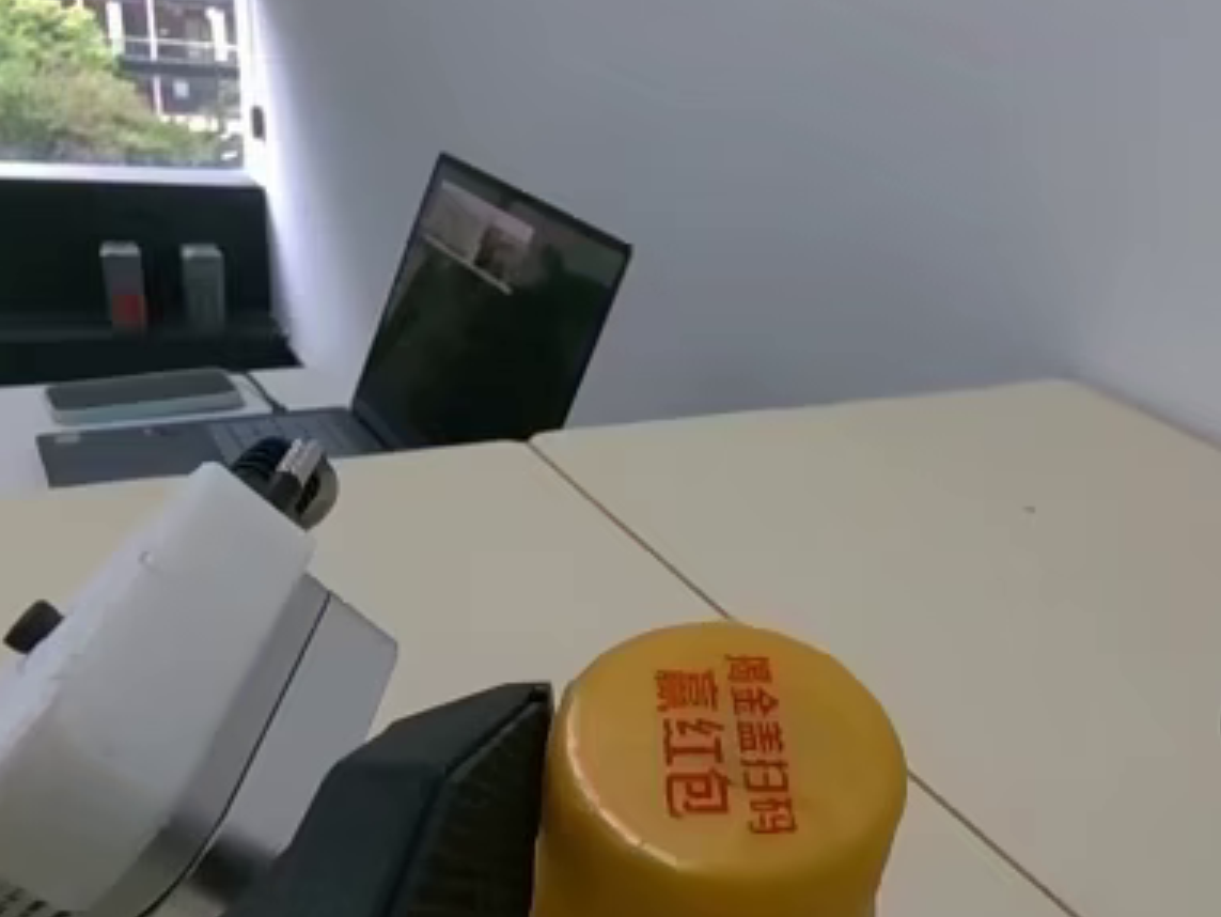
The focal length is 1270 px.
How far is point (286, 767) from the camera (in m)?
0.105
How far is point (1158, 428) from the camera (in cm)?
73.0
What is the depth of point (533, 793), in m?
0.093
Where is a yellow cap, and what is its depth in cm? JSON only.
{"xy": [725, 787], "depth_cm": 8.8}
